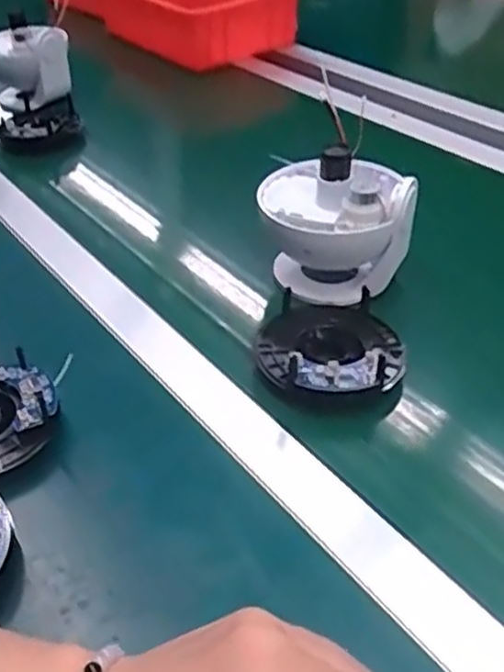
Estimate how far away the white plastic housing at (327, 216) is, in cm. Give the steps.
Opposite edges: (255, 197), (417, 197)
Physical size ≈ 13.3 cm
Apparent size = 417 - 255 = 162 px
Focal length ≈ 720 px
Depth = focal length × physical size / apparent size = 720 × 13.3 / 162 = 59.1 cm
